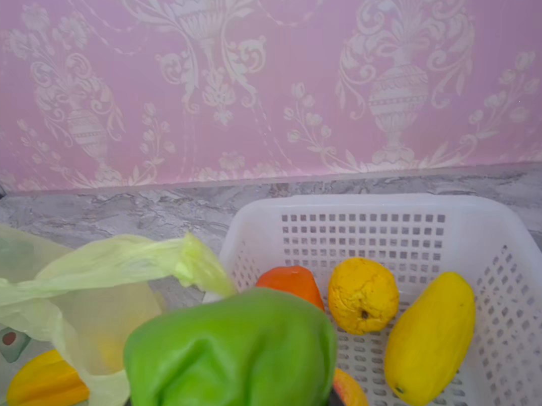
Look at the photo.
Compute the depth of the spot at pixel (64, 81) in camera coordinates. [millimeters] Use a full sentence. From the lens, the spot at pixel (64, 81) is about 572 mm away.
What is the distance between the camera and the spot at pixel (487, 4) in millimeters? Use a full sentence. The spot at pixel (487, 4) has a depth from the camera of 461 mm.
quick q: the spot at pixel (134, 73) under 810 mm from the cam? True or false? True
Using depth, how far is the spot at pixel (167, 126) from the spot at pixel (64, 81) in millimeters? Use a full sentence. A straight line from the spot at pixel (167, 126) to the spot at pixel (64, 81) would be 200 mm long.
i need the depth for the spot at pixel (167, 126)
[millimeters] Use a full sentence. The distance from the camera to the spot at pixel (167, 126) is 602 mm.
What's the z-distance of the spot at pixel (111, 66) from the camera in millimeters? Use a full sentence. Seen from the camera, the spot at pixel (111, 66) lies at a depth of 548 mm.
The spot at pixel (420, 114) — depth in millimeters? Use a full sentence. The spot at pixel (420, 114) is at a depth of 551 mm.
